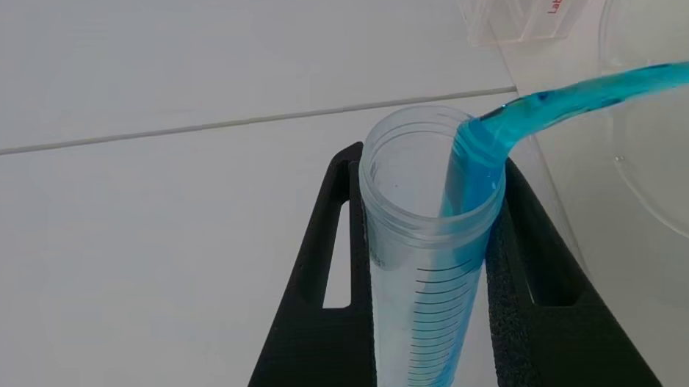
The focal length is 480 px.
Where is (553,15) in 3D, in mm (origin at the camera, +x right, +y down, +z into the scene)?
(149, -126, 320)

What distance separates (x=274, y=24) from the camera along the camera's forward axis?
1.594 ft

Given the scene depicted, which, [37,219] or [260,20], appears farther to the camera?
[260,20]

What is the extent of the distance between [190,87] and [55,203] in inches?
6.00

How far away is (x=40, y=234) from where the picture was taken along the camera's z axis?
41.3 cm

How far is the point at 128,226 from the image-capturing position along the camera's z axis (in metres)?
0.42

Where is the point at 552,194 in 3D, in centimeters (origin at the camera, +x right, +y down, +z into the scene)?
(18.4, 0.1, 40.3)

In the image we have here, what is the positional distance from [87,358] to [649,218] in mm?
419

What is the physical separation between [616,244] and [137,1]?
1.675 ft

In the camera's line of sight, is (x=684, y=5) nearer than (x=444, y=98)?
Yes

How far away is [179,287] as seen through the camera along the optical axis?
396 mm

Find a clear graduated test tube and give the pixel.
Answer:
[430, 248]

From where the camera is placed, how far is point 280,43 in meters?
0.48

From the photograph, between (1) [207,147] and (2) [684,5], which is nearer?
(2) [684,5]

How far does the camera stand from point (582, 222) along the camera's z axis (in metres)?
0.40

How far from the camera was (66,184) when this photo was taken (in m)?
0.43

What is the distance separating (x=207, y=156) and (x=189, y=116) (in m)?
0.04

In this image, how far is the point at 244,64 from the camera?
0.47 m
